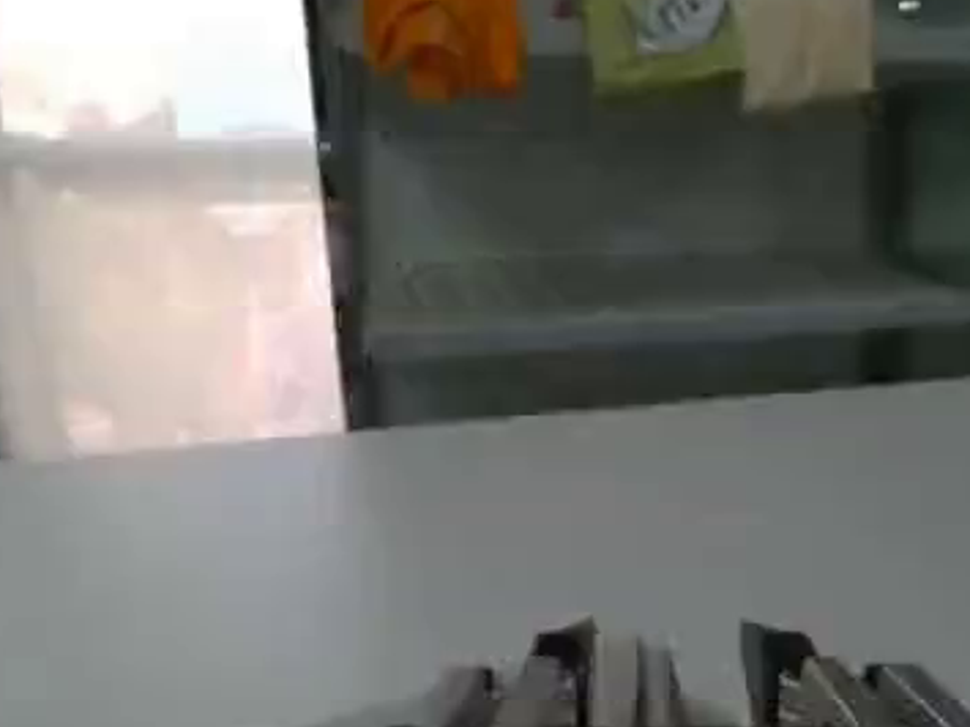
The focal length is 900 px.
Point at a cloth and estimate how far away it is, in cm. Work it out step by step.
Location: (441, 23)
Edges: (363, 34), (521, 20)
Span in pixels = sqrt((521 - 363)^2 + (34 - 20)^2) = 159 px
True span: about 18.1 cm
Depth = focal length * true span / span in pixels = 900 * 18.1 / 159 = 102.5 cm
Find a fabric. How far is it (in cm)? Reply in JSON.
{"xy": [629, 66], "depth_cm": 108.9}
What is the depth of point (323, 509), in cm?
49.6
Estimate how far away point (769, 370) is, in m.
1.658
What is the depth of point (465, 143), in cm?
144.2
